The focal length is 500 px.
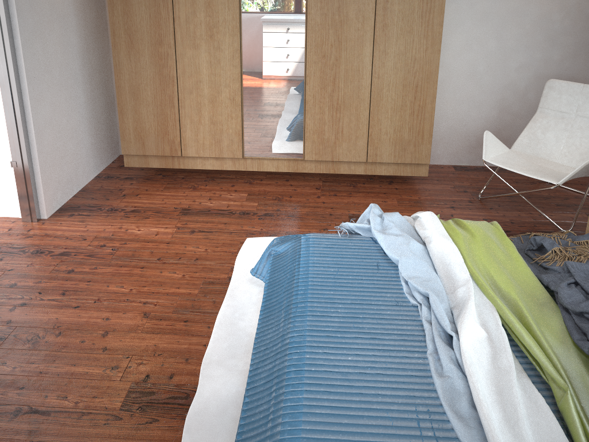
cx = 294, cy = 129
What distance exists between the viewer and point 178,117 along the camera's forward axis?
351cm

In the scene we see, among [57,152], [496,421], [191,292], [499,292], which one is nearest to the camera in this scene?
[496,421]

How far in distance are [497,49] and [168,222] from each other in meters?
2.71

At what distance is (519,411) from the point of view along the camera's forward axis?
4.43 feet

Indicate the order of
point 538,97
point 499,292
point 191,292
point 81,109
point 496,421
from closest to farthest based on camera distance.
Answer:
point 496,421, point 499,292, point 191,292, point 81,109, point 538,97

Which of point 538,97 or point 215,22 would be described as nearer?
point 215,22

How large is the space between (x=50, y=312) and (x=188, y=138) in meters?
1.53

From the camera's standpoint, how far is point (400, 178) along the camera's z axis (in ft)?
12.6

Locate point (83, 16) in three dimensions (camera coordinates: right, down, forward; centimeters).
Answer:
(-149, -80, 355)

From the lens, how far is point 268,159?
11.8 ft

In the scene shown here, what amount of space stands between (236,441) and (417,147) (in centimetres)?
241

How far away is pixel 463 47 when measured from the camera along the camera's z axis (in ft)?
12.6

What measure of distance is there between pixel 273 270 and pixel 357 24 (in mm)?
1738

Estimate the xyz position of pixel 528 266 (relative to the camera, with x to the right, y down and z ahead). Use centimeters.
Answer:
(93, 54, 200)

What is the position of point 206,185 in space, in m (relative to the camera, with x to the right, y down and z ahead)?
(-0.64, 0.41, 3.67)

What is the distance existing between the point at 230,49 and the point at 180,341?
6.21 ft

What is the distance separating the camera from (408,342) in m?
1.69

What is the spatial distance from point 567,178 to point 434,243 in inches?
50.0

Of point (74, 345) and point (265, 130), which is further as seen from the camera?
point (265, 130)

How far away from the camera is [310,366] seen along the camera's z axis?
1578 millimetres

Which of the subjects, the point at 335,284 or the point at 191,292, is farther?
the point at 191,292

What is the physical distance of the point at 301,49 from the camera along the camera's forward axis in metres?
3.34

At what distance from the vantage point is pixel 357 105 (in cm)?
341
